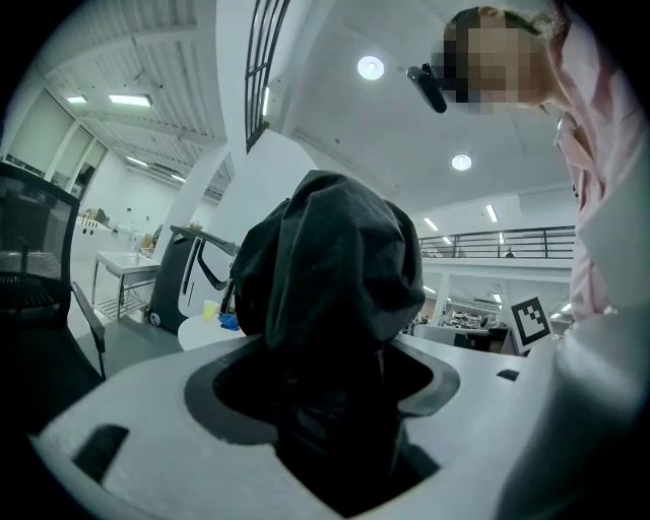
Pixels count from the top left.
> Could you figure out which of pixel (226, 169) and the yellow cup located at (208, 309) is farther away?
Pixel (226, 169) is deeper.
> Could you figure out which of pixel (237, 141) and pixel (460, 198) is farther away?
Pixel (460, 198) is deeper.
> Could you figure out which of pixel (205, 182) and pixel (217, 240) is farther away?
Pixel (205, 182) is deeper.
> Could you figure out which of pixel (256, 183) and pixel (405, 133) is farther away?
Pixel (405, 133) is deeper.
